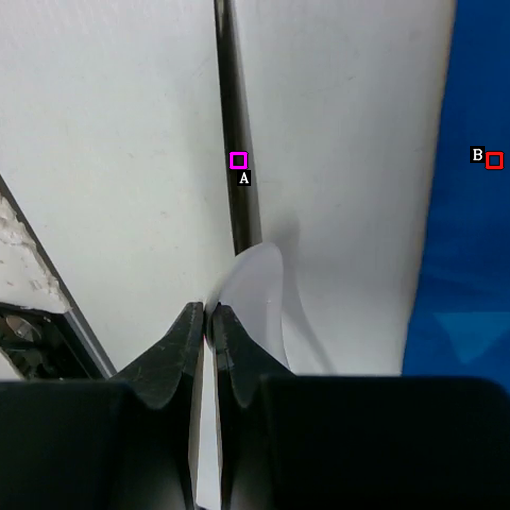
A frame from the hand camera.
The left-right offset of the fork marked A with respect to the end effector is 0.4 inches to the right.
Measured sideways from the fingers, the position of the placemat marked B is 3.2 inches to the right.
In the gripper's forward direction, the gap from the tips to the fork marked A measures 1.6 inches.
